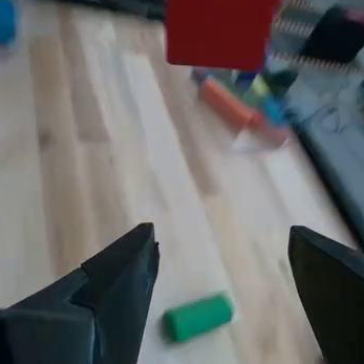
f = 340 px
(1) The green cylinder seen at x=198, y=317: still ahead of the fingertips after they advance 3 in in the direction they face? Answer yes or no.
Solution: Yes
